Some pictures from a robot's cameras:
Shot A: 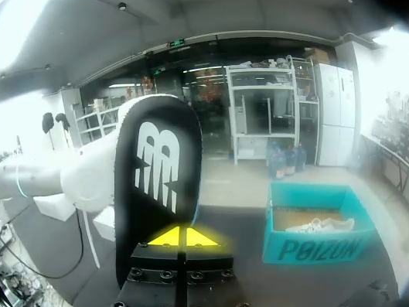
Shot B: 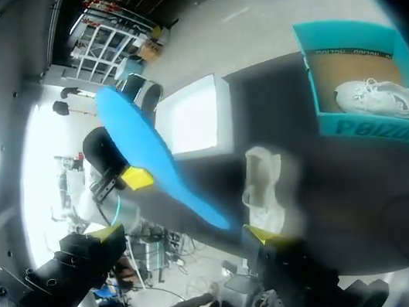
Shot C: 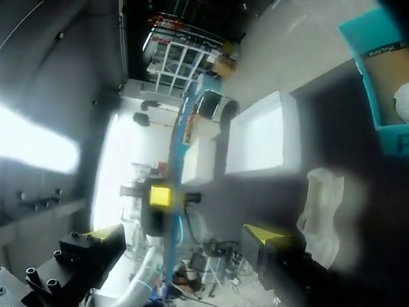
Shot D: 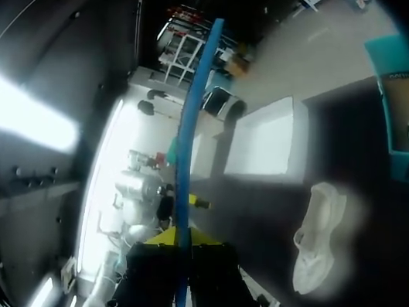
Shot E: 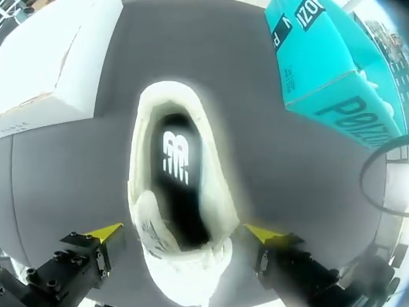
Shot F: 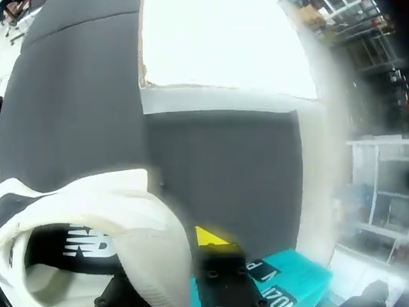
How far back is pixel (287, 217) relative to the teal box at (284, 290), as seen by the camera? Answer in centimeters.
14 centimetres
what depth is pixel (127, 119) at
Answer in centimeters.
23 centimetres
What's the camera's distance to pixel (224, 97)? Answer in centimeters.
21 centimetres
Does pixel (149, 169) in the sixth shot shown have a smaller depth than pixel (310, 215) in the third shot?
yes
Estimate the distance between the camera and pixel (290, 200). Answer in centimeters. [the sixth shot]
33 centimetres
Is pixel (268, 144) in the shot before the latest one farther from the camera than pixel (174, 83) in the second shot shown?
no
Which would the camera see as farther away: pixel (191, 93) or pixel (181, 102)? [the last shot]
pixel (181, 102)
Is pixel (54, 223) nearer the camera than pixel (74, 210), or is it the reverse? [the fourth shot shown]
pixel (54, 223)
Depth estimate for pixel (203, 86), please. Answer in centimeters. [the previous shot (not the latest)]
23 centimetres
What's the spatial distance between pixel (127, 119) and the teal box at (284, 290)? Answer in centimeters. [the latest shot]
39 centimetres
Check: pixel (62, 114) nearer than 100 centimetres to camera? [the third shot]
no
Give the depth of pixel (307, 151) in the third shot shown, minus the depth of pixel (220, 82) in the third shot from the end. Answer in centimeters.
-302 centimetres
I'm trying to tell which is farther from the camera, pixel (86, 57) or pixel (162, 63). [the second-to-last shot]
pixel (162, 63)
